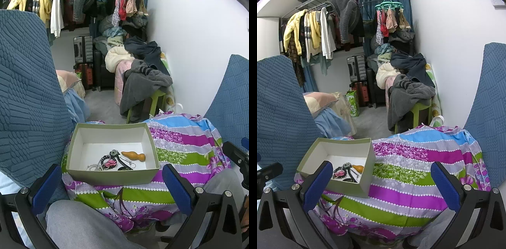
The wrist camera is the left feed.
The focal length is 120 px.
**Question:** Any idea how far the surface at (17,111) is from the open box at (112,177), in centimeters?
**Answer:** Approximately 27.5 cm.

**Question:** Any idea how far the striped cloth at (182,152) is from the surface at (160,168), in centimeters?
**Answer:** Approximately 15.2 cm.

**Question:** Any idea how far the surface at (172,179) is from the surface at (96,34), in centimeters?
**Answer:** Approximately 213.1 cm.

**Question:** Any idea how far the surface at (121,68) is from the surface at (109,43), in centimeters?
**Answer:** Approximately 52.8 cm.

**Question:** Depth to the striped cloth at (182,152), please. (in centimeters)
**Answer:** Approximately 47.3 cm.

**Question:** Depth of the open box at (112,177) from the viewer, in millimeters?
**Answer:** Approximately 298 mm.

